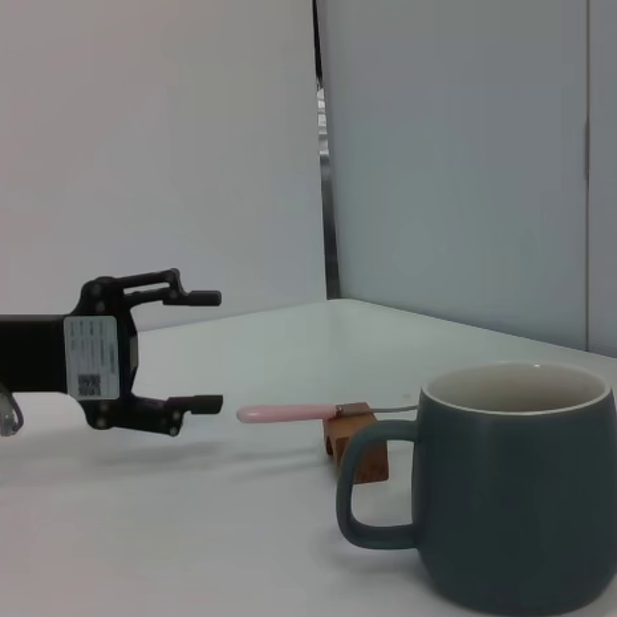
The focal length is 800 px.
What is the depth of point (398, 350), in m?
0.763
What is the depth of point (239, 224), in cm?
95.0
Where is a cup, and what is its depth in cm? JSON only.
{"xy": [518, 531], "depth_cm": 31.2}
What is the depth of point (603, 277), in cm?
69.9
